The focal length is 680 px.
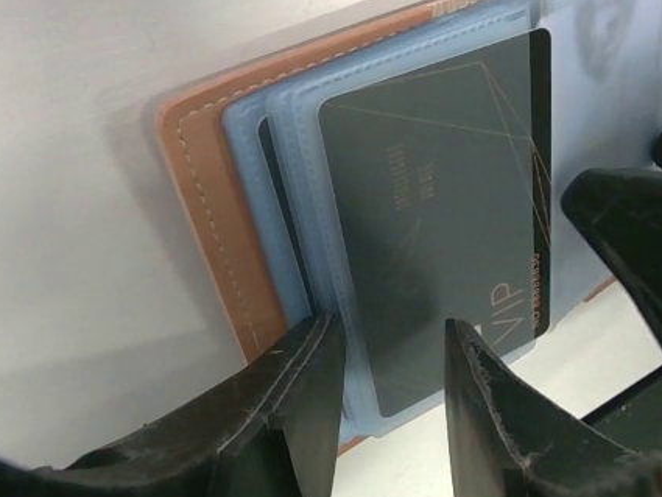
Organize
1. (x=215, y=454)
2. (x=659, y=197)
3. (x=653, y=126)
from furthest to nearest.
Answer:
1. (x=653, y=126)
2. (x=659, y=197)
3. (x=215, y=454)

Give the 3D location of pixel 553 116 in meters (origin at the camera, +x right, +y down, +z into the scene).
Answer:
(0.052, -0.031, 0.152)

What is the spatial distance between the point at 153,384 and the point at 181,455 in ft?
0.238

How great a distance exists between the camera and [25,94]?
113 mm

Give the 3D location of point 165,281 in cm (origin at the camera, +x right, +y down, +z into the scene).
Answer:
(-3.2, 0.6, 13.8)

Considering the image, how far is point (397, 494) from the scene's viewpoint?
0.658 feet

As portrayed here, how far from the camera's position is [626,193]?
0.476ft

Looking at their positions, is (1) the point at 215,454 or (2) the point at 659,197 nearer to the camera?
(1) the point at 215,454

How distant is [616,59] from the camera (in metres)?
0.161

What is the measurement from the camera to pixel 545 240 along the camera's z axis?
167 mm

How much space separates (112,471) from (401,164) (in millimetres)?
86

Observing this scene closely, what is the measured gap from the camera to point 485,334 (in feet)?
0.559

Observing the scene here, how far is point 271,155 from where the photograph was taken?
0.421 feet

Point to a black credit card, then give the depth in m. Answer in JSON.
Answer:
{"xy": [441, 217], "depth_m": 0.147}

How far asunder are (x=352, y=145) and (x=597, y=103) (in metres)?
0.071

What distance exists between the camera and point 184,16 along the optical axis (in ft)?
0.393

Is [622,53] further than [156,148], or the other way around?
[622,53]

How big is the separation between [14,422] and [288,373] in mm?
62
